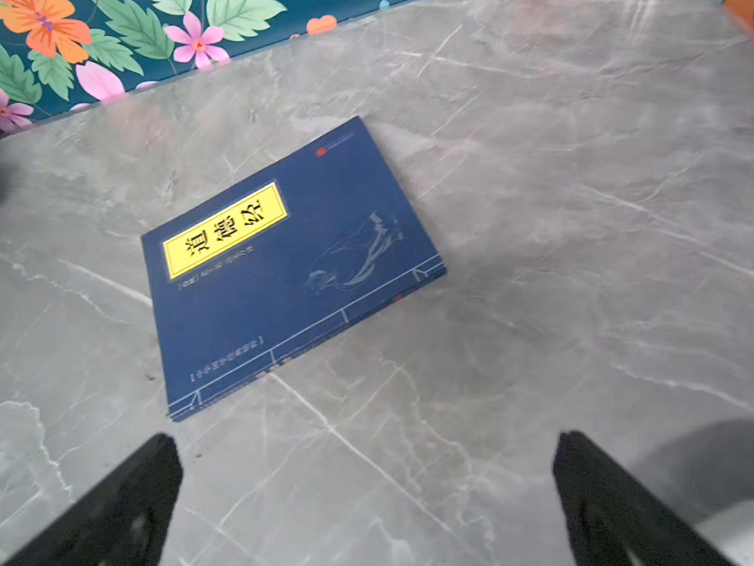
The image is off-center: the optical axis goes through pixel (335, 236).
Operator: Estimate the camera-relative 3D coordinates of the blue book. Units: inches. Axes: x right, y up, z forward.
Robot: (-1.5, -0.4, 10.1)
